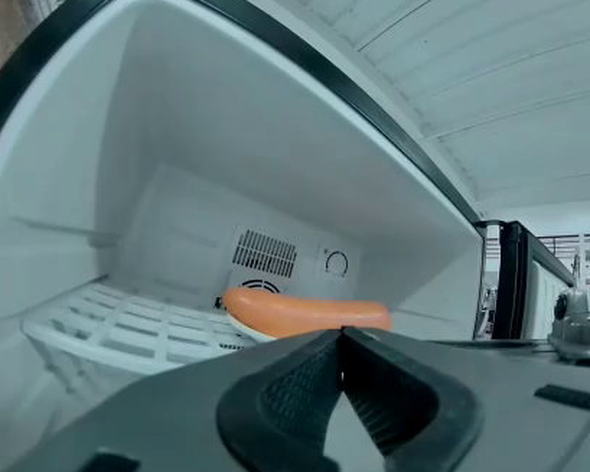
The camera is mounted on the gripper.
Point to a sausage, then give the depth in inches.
column 309, row 315, 7.3 in

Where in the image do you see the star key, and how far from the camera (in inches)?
The camera can't see the star key from here.

